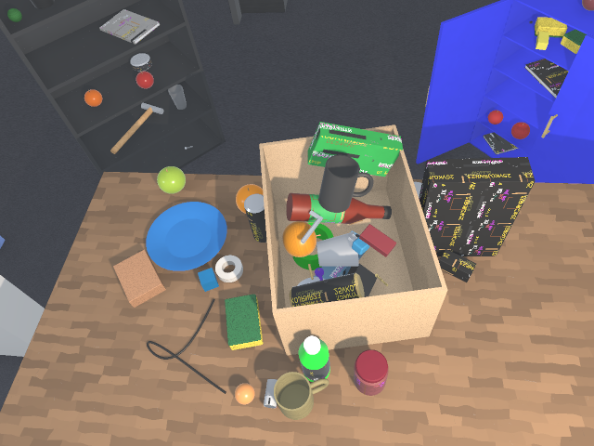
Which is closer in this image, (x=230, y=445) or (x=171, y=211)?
(x=230, y=445)

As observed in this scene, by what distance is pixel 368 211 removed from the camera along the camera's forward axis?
1.026 meters

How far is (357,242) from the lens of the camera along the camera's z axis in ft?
3.109

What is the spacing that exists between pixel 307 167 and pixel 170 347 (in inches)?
19.85

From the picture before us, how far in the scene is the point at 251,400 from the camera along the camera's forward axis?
91.1cm

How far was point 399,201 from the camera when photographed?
104.8cm

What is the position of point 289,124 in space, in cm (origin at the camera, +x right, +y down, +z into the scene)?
(-4.0, -49.6, 236.7)

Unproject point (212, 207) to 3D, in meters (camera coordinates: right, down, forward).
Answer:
(-0.217, -0.039, 1.192)

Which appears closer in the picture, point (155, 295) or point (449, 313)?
point (449, 313)

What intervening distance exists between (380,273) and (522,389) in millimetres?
360

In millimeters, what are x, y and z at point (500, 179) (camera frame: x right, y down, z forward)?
(369, -78, 847)

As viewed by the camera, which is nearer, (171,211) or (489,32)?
(171,211)

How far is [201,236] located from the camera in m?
1.162

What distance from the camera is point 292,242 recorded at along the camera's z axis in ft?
3.156

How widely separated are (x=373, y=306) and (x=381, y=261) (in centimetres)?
27.7

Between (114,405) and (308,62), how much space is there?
214.8cm

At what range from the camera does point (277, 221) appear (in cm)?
116.7

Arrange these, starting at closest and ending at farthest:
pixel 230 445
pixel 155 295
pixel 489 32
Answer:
pixel 230 445, pixel 155 295, pixel 489 32

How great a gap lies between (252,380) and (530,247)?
27.04 inches

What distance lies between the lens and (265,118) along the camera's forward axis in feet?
7.901

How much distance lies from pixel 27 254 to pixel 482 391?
76.61 inches

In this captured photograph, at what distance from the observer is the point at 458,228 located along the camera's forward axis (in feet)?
3.198

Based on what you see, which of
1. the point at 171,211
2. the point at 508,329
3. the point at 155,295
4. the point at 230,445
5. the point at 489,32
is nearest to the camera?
the point at 230,445
